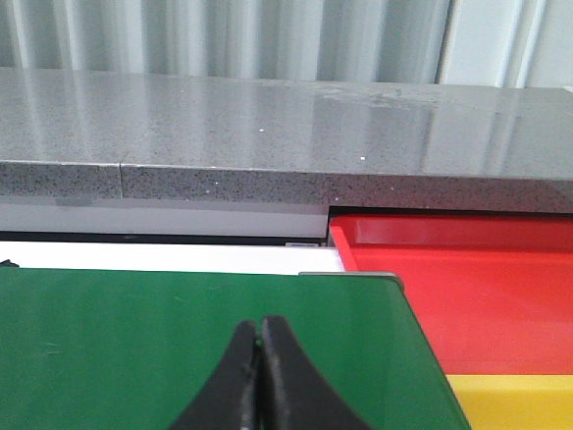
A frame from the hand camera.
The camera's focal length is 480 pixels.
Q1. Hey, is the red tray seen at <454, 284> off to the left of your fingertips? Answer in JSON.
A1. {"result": false}

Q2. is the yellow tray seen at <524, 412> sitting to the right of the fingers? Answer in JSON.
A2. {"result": true}

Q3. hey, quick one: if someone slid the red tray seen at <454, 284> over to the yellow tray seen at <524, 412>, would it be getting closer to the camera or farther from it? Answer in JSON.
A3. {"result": "closer"}

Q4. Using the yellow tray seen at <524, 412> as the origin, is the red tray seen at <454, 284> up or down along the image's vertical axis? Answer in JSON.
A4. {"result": "up"}

